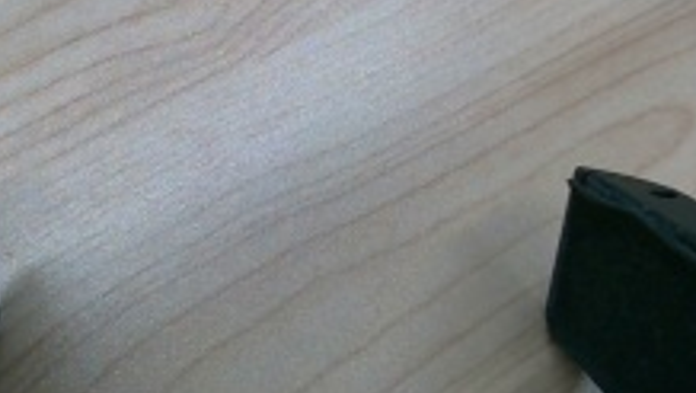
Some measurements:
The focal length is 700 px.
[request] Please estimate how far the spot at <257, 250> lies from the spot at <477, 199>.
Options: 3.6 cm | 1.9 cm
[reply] 3.6 cm
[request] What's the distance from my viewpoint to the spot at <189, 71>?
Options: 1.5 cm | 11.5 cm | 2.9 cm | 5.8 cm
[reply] 11.5 cm
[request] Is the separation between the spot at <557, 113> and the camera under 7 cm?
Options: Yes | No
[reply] No
